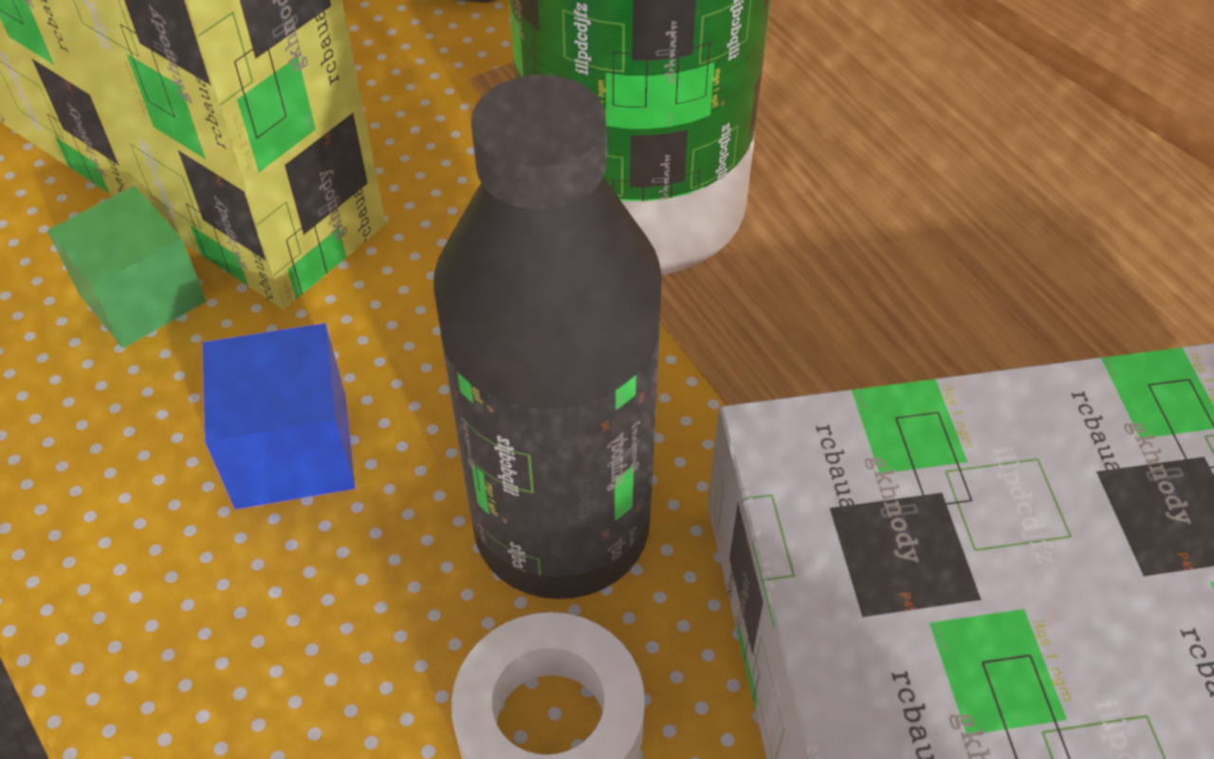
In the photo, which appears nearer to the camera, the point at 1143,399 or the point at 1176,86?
the point at 1143,399

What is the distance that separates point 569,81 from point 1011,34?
1.111 ft

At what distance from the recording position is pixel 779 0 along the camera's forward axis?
58.7 centimetres

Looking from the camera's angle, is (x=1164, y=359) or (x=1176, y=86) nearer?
(x=1164, y=359)

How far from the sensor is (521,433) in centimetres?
33.6

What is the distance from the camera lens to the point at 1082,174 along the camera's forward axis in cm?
52.0

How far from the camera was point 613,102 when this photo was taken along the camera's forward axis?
42.1 cm

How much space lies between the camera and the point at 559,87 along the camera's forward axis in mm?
294

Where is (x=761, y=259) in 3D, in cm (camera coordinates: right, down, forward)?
(5.8, -4.6, 49.3)

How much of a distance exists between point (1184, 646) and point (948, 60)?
30.8 centimetres

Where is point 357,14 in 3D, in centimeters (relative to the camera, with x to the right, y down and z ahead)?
(-11.2, -16.4, 58.3)

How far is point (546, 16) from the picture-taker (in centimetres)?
40.7

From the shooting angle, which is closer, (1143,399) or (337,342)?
(1143,399)

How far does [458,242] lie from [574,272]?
32 millimetres

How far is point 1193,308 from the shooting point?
47.8 cm

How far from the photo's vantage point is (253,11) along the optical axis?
39.2 centimetres

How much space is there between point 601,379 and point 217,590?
0.164 metres
